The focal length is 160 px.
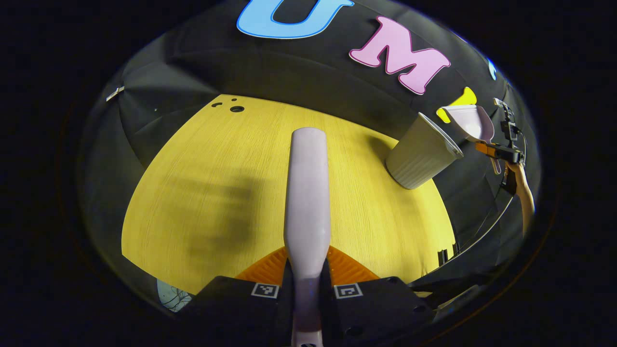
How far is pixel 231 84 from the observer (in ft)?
1.626

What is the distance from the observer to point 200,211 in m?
0.245

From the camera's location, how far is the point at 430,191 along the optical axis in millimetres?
569

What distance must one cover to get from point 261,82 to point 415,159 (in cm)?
68.3

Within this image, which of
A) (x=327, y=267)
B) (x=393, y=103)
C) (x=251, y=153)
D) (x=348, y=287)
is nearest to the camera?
(x=348, y=287)

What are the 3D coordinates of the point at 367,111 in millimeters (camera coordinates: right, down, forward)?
(275, -340, 614)

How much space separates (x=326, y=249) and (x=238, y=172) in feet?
0.973

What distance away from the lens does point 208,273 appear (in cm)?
17.7

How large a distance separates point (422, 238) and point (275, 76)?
2.843 ft

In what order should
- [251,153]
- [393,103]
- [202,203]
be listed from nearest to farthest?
[202,203] < [251,153] < [393,103]

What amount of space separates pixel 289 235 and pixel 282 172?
0.279 m

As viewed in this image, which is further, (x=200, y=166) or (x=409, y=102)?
(x=409, y=102)

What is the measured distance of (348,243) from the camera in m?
0.303

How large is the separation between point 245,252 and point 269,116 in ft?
1.627

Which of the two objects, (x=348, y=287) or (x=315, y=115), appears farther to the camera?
(x=315, y=115)

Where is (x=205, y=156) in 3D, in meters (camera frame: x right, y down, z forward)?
(-0.260, -0.059, 0.328)

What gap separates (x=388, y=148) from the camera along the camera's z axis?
2.178 ft

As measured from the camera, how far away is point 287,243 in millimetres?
103

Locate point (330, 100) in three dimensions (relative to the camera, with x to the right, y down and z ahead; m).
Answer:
(0.098, -0.376, 0.585)

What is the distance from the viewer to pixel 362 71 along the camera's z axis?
433 mm

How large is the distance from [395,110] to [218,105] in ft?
2.552

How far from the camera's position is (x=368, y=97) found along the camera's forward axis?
54.6cm

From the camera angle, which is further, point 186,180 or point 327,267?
point 186,180
